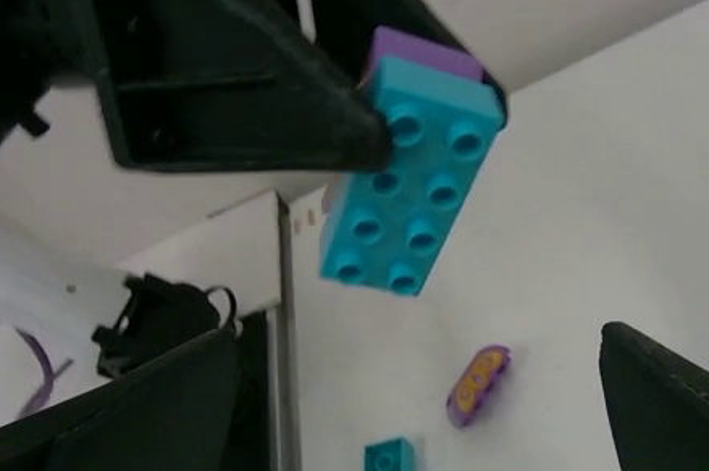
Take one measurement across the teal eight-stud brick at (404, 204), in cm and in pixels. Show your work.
True span ≈ 6.2 cm
Endpoints: (379, 287), (444, 72)
Span in pixels = √((444 − 379)² + (287 − 72)²) = 225 px
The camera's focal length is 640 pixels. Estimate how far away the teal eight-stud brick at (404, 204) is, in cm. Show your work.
Distance from the camera = focal length × true span / span in pixels = 640 × 6.2 / 225 = 17.6 cm
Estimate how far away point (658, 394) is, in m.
0.11
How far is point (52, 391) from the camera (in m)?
0.68
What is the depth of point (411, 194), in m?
0.17
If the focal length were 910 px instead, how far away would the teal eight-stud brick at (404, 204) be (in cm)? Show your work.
Distance from the camera = focal length × true span / span in pixels = 910 × 6.2 / 225 = 25.1 cm
